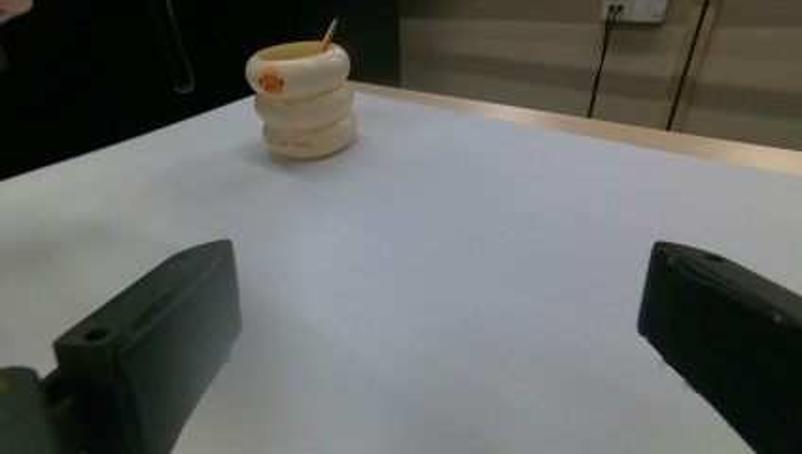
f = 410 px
the cup at (x=296, y=76) z-depth:
0.37 m.
the cup at (x=296, y=76) measured width:
0.10 m.
